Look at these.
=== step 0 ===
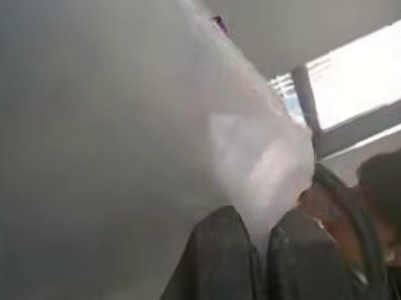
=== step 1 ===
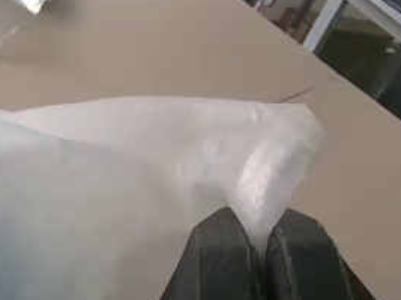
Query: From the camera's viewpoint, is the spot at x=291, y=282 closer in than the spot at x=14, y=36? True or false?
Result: true
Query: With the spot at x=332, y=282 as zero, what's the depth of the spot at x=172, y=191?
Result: by 1.6 inches
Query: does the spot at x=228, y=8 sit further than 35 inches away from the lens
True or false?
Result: false
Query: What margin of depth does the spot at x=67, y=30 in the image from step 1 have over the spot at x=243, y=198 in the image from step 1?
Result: The spot at x=67, y=30 in the image from step 1 is 12.1 inches farther back.
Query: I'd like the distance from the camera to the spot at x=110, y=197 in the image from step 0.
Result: Around 3.8 inches.
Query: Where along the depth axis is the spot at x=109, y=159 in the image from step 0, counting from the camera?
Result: Somewhere near 3.7 inches.
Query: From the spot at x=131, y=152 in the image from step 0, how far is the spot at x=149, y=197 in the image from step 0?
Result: roughly 0.3 inches
